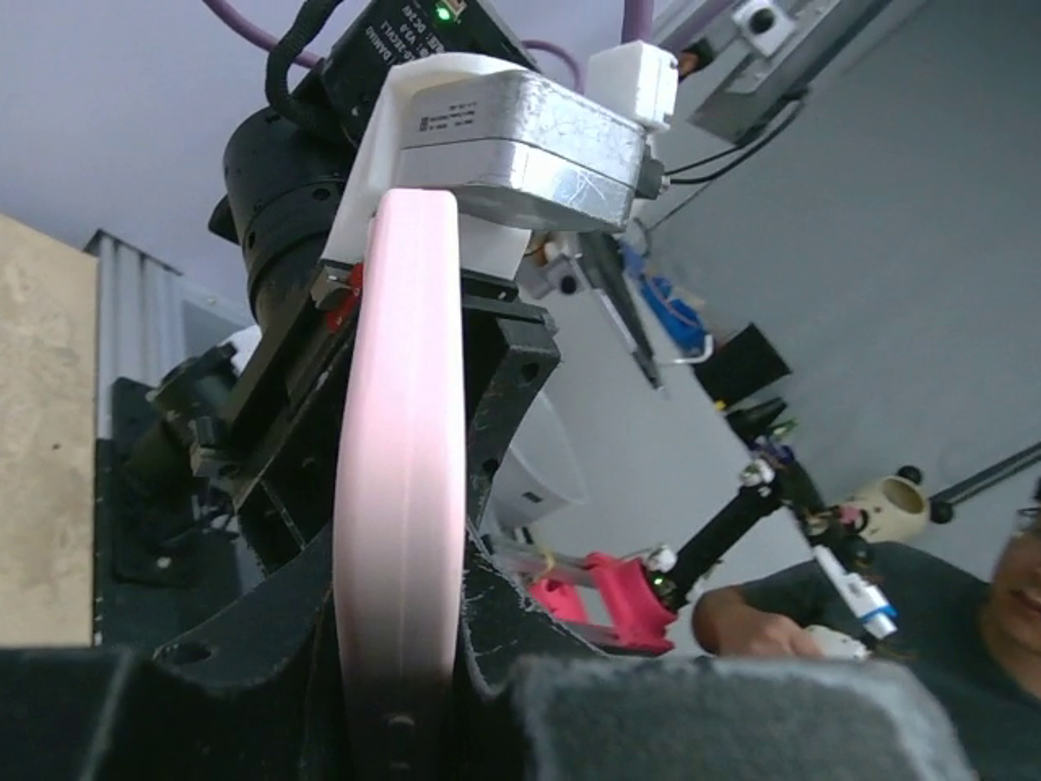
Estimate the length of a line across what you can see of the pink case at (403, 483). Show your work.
Physical size ≈ 1.2 cm
Endpoints: (337, 480), (464, 487)
Size in pixels = √((464 - 337)² + (487 - 480)²) = 127 px
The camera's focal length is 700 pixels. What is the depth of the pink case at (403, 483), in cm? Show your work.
Distance = focal length × physical size / size in pixels = 700 × 1.2 / 127 = 6.6 cm
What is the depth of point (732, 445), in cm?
247.6
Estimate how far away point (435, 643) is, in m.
0.07
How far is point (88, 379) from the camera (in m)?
0.61
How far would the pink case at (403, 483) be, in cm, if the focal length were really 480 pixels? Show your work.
Distance = focal length × physical size / size in pixels = 480 × 1.2 / 127 = 4.5 cm
